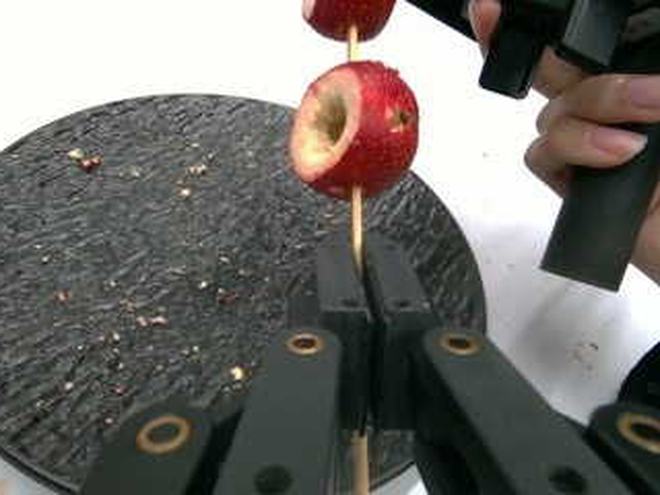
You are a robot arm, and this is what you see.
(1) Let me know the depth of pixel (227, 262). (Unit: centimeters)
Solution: 18.6
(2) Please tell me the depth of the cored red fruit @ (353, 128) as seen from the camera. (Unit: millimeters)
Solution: 88
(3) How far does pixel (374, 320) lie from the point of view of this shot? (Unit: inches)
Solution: 3.2
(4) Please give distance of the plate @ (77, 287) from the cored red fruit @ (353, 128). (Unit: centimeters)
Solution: 12.3
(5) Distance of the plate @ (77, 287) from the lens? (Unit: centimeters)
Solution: 15.6
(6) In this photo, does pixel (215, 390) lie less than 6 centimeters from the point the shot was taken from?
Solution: no
